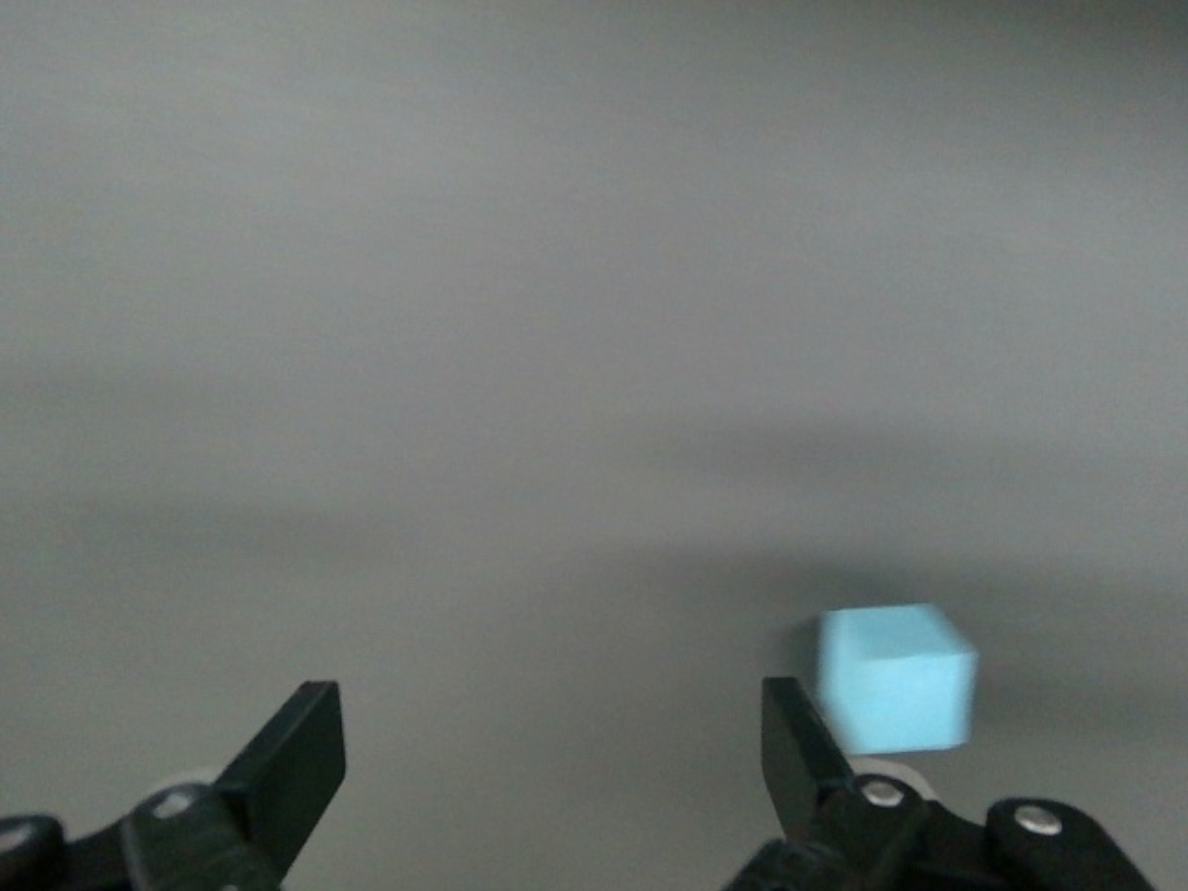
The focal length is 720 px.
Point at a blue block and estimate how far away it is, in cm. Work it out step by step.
Location: (897, 667)
Edge pixels: (892, 608), (903, 750)
Size in the image = √((903 - 892)² + (750 - 608)²) = 142 px
True size ≈ 8.1 cm
Depth = focal length · true size / size in the image = 720 · 8.1 / 142 = 41.1 cm
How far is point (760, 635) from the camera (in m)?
0.45
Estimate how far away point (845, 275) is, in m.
0.39
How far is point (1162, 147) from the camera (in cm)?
37.6
